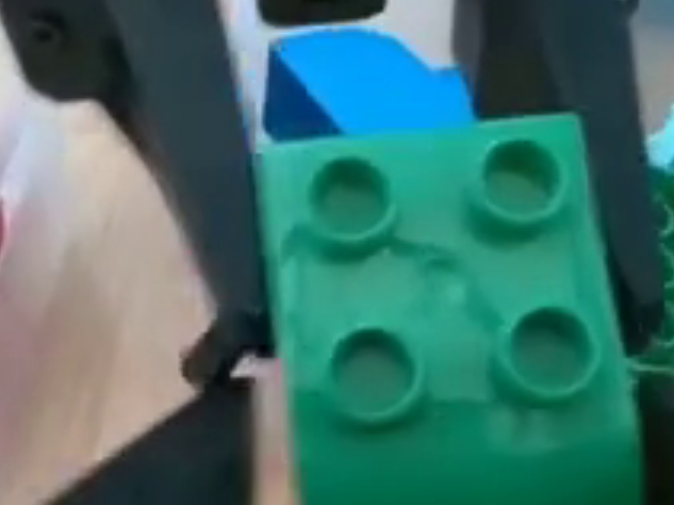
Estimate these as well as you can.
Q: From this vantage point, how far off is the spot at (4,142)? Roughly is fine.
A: 24 cm
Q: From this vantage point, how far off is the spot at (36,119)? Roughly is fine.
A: 27 cm
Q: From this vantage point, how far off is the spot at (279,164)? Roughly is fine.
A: 10 cm
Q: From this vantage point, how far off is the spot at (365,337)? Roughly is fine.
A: 9 cm
